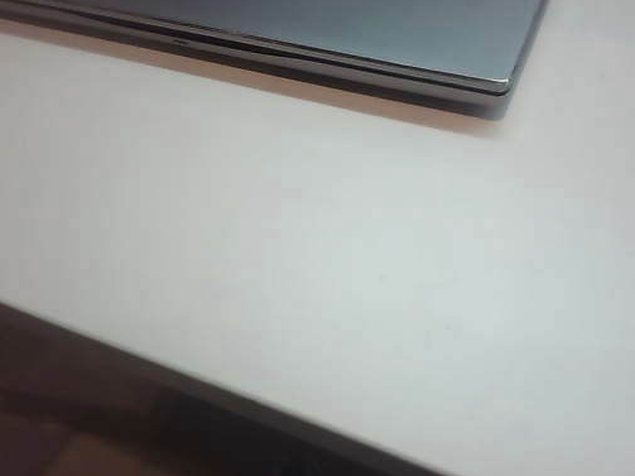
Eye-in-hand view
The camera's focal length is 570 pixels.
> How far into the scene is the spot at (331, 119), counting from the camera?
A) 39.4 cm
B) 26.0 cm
B
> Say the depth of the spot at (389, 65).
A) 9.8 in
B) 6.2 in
A
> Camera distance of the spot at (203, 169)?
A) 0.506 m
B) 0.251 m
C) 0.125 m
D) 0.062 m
B
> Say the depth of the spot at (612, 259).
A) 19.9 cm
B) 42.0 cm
A
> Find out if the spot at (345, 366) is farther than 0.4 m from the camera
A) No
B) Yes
A
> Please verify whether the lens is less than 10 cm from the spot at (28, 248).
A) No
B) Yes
A
